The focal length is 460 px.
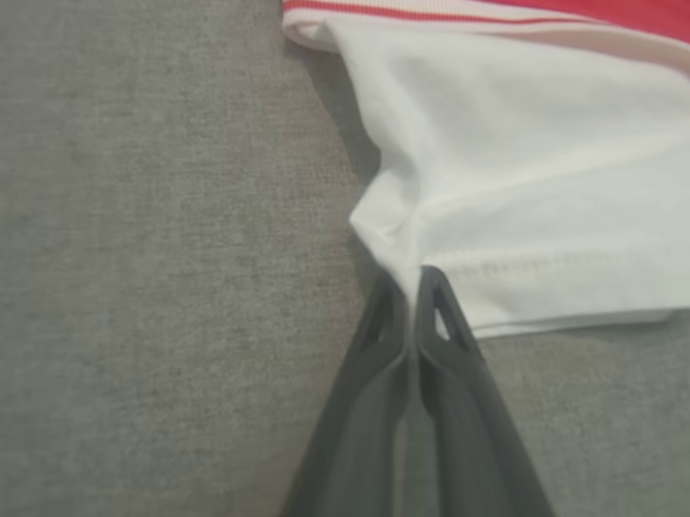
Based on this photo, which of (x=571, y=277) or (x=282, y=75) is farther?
(x=282, y=75)

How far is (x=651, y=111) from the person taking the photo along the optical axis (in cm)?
11.4

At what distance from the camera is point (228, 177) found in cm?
11.1

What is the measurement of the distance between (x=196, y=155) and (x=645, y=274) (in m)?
0.108

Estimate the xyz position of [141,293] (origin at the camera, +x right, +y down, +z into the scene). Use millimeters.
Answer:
(-40, 7, 100)

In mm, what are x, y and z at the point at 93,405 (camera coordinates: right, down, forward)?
(-45, 27, 92)

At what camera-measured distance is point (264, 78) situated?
0.407ft

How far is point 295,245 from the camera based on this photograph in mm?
105

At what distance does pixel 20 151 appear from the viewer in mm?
113

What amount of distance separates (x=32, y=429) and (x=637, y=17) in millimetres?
192

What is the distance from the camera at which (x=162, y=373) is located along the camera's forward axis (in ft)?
0.309

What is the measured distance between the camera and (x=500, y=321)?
0.101m

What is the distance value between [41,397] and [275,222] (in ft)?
0.175

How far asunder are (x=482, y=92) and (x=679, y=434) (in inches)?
3.54

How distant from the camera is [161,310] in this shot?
9.9cm

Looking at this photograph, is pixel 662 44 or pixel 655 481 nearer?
pixel 655 481

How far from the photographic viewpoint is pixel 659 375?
9.5cm

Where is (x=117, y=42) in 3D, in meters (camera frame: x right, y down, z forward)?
(-0.059, -0.056, 0.128)

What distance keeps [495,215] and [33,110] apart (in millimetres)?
110
